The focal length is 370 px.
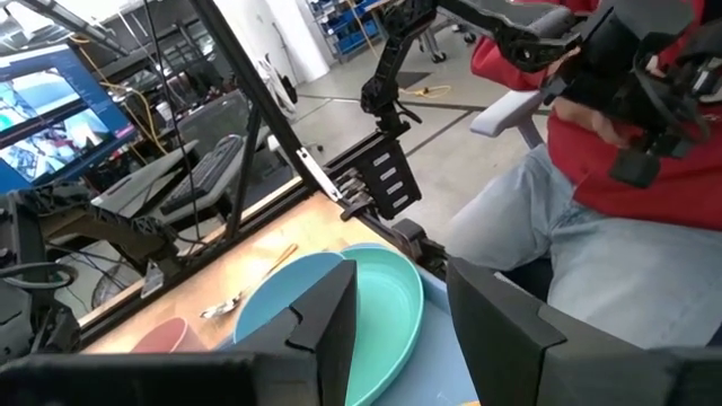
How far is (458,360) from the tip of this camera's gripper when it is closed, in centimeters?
27.2

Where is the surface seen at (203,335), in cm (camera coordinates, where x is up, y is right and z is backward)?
(-20.7, -25.7, -58.2)

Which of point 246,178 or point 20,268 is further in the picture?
point 246,178

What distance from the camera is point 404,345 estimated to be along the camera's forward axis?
0.37 metres

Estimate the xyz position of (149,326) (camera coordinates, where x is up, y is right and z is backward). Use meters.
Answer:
(-0.227, -0.407, -0.687)

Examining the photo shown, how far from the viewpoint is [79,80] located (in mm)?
1399

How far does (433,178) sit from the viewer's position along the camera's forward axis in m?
2.52

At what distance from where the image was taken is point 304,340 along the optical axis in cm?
6.2

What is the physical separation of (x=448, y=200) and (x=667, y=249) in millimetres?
1758

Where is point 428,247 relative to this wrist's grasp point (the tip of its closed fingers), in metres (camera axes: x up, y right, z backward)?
(-0.032, 0.069, -0.345)

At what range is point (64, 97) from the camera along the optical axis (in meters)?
1.31

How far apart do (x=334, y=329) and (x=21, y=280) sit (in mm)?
420

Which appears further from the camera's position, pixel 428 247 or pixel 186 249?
pixel 186 249

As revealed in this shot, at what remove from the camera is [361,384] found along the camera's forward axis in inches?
14.09

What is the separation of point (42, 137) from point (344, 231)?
1190mm

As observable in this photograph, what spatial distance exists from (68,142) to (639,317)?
5.416ft

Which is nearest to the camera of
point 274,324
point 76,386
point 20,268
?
point 76,386

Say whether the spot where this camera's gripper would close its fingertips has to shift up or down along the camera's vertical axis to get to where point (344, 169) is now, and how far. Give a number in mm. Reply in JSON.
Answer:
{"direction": "up", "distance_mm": 109}

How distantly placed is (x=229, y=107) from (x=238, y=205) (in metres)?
1.78

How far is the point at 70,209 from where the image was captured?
467 millimetres

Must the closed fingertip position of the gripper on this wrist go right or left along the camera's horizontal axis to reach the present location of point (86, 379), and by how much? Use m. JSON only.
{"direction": "left", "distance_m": 0.038}

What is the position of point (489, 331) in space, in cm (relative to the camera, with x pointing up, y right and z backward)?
(-2.6, 2.7, -7.7)

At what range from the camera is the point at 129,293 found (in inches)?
32.44

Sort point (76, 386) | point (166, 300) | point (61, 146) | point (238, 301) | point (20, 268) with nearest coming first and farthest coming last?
point (76, 386) < point (20, 268) < point (238, 301) < point (166, 300) < point (61, 146)

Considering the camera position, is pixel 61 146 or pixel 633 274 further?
pixel 61 146

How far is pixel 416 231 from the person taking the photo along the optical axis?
464 millimetres
